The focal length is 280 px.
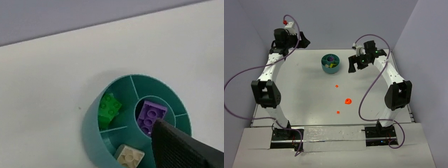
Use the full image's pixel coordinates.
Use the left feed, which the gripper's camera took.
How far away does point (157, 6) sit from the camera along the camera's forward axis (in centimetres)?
61.1

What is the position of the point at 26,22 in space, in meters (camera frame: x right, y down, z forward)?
(-0.135, -0.097, 0.429)

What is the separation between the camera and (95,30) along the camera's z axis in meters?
0.539

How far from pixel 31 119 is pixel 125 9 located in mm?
282

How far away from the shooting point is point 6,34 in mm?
432

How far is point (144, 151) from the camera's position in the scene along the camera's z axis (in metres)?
0.393

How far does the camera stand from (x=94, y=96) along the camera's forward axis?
0.483 m

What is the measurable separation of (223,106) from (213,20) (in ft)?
0.722

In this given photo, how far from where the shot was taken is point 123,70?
0.529 m

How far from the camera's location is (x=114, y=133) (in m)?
0.407

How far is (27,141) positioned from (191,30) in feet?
1.425

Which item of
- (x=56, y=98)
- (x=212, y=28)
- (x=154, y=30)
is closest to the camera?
(x=56, y=98)

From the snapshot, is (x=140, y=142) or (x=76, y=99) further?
(x=76, y=99)

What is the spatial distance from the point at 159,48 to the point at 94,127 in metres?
0.280

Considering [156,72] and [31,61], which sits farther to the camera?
[156,72]

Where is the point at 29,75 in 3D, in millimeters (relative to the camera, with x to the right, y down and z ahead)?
(-137, -14, 450)

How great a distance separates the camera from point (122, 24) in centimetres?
57.2

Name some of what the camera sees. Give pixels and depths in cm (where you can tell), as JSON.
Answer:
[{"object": "purple brick", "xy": [151, 115]}, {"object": "green brick", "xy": [109, 110], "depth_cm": 42.9}, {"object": "pale cream-yellow brick", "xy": [129, 158], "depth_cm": 39.5}]
